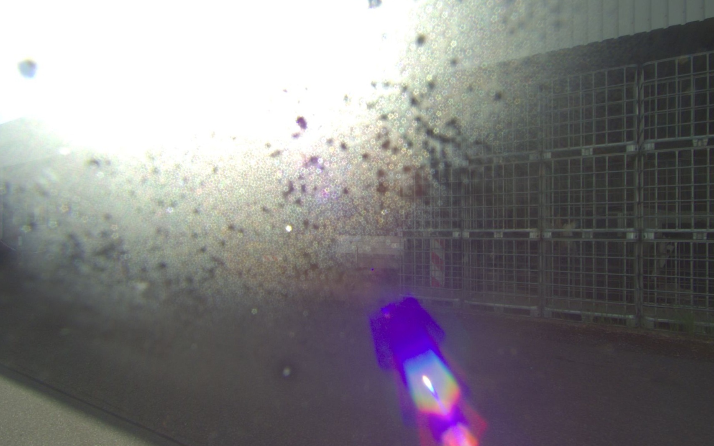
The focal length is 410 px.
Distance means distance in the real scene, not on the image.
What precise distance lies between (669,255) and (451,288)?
3.55 meters

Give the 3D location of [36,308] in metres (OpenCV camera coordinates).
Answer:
(-5.82, 1.49, 7.32)

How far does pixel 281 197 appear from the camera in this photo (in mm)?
13618

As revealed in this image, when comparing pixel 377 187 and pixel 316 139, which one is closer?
pixel 316 139

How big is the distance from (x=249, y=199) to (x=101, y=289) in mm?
4664

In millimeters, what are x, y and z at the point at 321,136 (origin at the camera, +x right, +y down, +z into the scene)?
(-1454, -3380, 16745)

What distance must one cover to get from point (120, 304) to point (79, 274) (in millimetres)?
6158

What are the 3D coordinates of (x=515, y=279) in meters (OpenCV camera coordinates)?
(2.90, 0.98, 7.59)

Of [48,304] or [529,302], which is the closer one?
[529,302]

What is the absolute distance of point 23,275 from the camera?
1223 cm

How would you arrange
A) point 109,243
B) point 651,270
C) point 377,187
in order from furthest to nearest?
point 377,187 > point 109,243 > point 651,270

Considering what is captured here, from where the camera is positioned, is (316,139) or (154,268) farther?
(316,139)

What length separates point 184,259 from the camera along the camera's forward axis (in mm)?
12897

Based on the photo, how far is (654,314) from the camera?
6.00m

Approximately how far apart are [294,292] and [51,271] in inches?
379

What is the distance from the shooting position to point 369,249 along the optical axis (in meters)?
9.52

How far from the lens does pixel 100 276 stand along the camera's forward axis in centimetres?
1187

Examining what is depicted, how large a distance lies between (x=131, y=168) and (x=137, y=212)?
12.1 ft

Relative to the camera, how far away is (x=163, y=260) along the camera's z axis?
12654mm

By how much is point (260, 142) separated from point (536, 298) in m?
13.9

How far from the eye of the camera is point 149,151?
20.5 m

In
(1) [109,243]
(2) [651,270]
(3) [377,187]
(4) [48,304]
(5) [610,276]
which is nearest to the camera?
(2) [651,270]

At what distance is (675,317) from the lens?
5807mm
